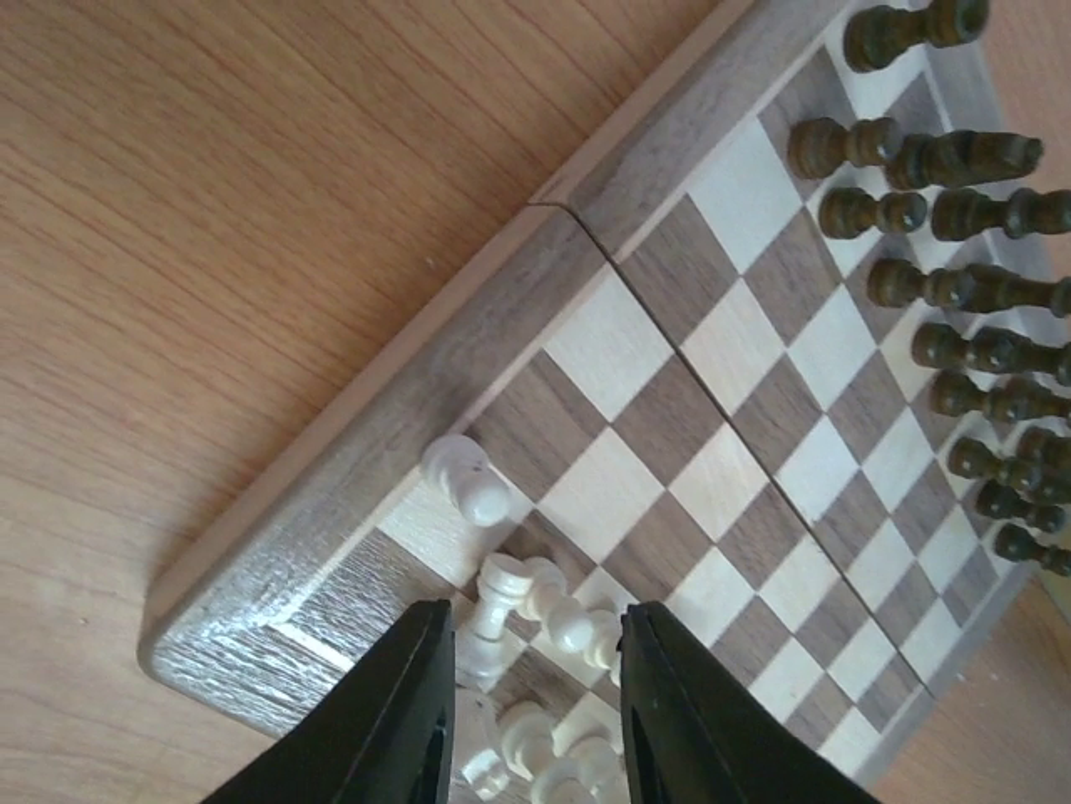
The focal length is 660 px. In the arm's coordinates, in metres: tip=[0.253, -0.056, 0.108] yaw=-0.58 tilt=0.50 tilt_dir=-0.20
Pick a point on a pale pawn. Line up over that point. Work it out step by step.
Pale pawn: pixel (456, 464)
Where the gripper would land: (406, 482)
Error right in the image ~ 0.008 m
Error up in the image ~ 0.008 m
Image right, in the arm's axes = (cos(yaw), sin(yaw)) = (cos(-0.58), sin(-0.58)) = (0.836, -0.548)
Image up, in the arm's axes = (-sin(yaw), cos(yaw)) = (0.548, 0.836)
Move = error right * image right + error up * image up = 0.008 * (0.836, -0.548) + 0.008 * (0.548, 0.836) = (0.011, 0.002) m
Target = tip + move = (0.253, -0.056) + (0.011, 0.002) = (0.264, -0.054) m
Length of the move = sqrt(0.011**2 + 0.002**2) = 0.011 m
Lined up before the move (within 0.02 m)? 0.011 < 0.02, so yes
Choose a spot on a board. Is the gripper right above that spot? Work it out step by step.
Board: pixel (681, 381)
Where the gripper would land: (406, 482)
Error right in the image ~ 0.081 m
Error up in the image ~ 0.017 m
Image right, in the arm's axes = (cos(yaw), sin(yaw)) = (cos(-0.58), sin(-0.58)) = (0.836, -0.548)
Image up, in the arm's axes = (-sin(yaw), cos(yaw)) = (0.548, 0.836)
Move = error right * image right + error up * image up = 0.081 * (0.836, -0.548) + 0.017 * (0.548, 0.836) = (0.077, -0.030) m
Target = tip + move = (0.253, -0.056) + (0.077, -0.030) = (0.330, -0.086) m
Length of the move = sqrt(0.077**2 + (-0.030)**2) = 0.083 m
Lined up (within 0.02 m)? 0.083 >= 0.02, so no
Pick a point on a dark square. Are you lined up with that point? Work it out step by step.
Dark square: pixel (671, 417)
Where the gripper would land: (406, 482)
Error right in the image ~ 0.078 m
Error up in the image ~ 0.007 m
Image right, in the arm's axes = (cos(yaw), sin(yaw)) = (cos(-0.58), sin(-0.58)) = (0.836, -0.548)
Image up, in the arm's axes = (-sin(yaw), cos(yaw)) = (0.548, 0.836)
Move = error right * image right + error up * image up = 0.078 * (0.836, -0.548) + 0.007 * (0.548, 0.836) = (0.069, -0.037) m
Target = tip + move = (0.253, -0.056) + (0.069, -0.037) = (0.322, -0.093) m
Length of the move = sqrt(0.069**2 + (-0.037)**2) = 0.078 m
Lined up (within 0.02 m)? 0.078 >= 0.02, so no
